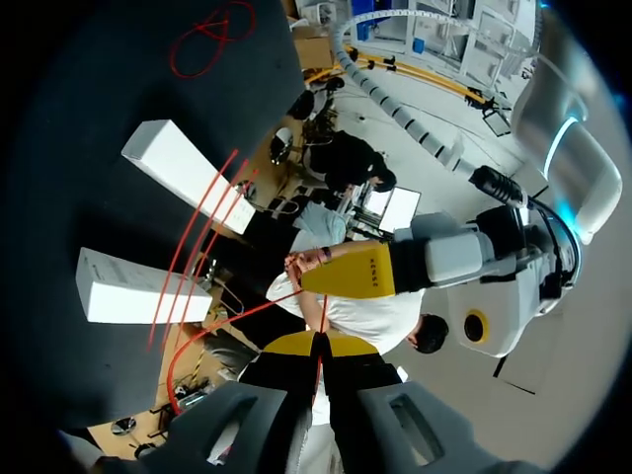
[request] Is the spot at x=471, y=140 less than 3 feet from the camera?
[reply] No.
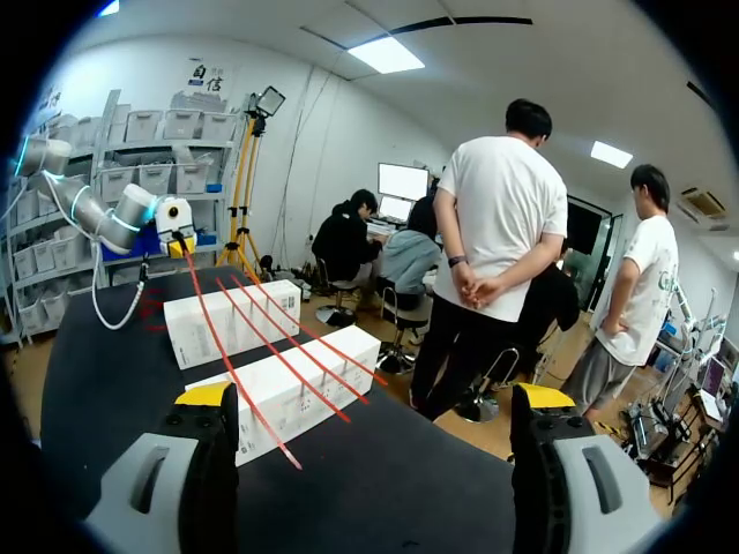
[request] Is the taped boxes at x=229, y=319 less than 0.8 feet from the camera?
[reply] No.
